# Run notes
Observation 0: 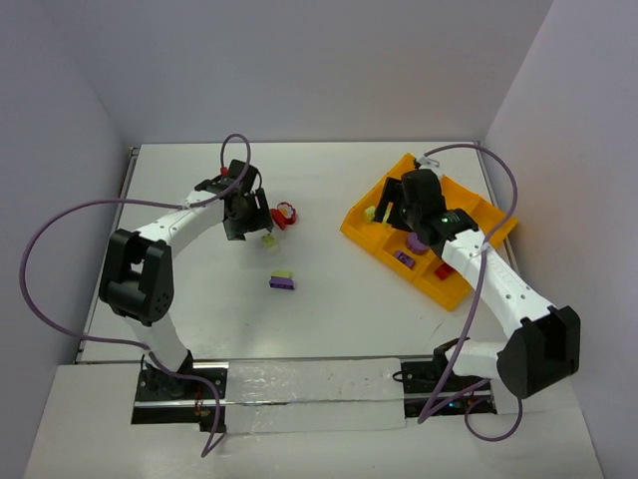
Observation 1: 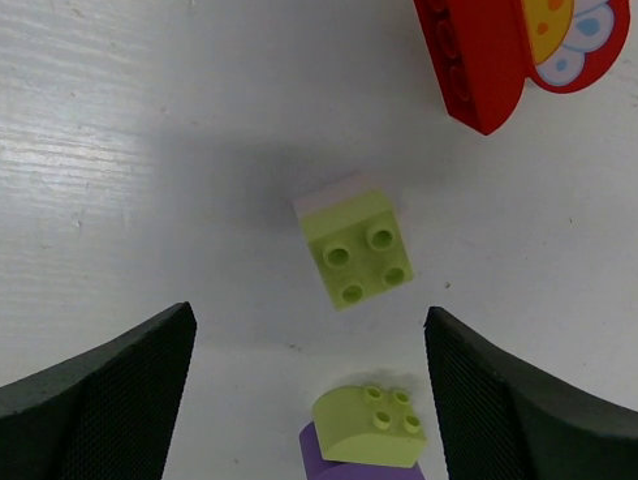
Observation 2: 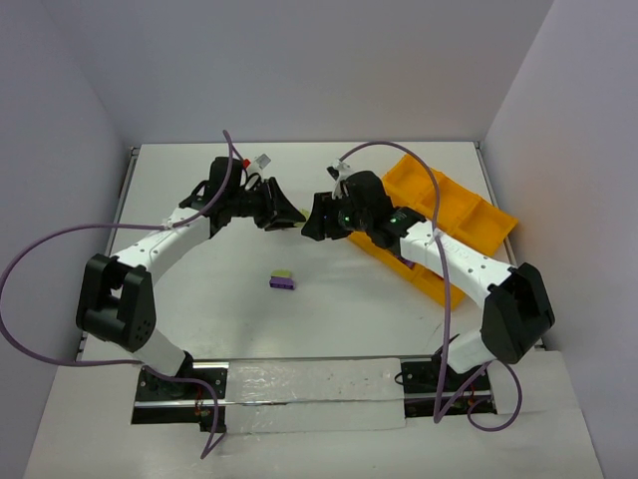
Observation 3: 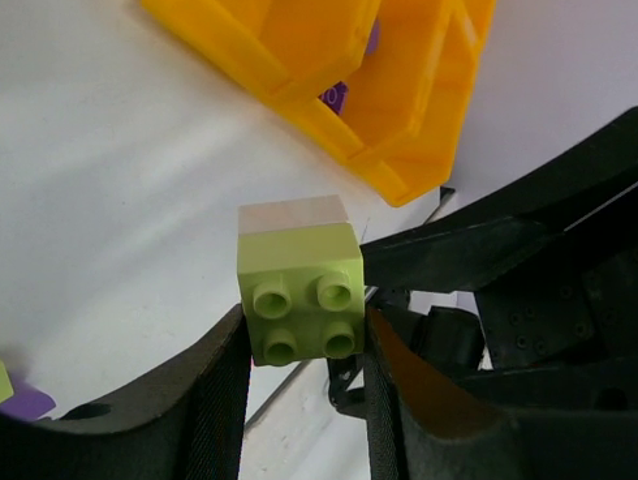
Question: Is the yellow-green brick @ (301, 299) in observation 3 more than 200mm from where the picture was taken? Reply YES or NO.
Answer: NO

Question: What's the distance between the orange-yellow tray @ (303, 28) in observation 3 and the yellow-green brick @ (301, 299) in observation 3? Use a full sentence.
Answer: The estimated distance from the yellow-green brick @ (301, 299) in observation 3 to the orange-yellow tray @ (303, 28) in observation 3 is 275mm.

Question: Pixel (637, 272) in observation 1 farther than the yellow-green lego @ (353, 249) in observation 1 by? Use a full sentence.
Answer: The additional distance from the camera to pixel (637, 272) in observation 1, beyond the yellow-green lego @ (353, 249) in observation 1, is 81mm.

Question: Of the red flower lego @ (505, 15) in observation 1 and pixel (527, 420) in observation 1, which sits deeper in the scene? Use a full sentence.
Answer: Of the red flower lego @ (505, 15) in observation 1 and pixel (527, 420) in observation 1, the more distant from the viewpoint is the red flower lego @ (505, 15) in observation 1.

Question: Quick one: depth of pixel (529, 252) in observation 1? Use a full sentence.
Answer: The camera's distance to pixel (529, 252) in observation 1 comes out to 238mm.

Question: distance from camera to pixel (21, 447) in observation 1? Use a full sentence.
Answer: The estimated depth of pixel (21, 447) in observation 1 from the camera is 65mm.

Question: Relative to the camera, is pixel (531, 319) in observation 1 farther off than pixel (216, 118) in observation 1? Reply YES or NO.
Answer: YES

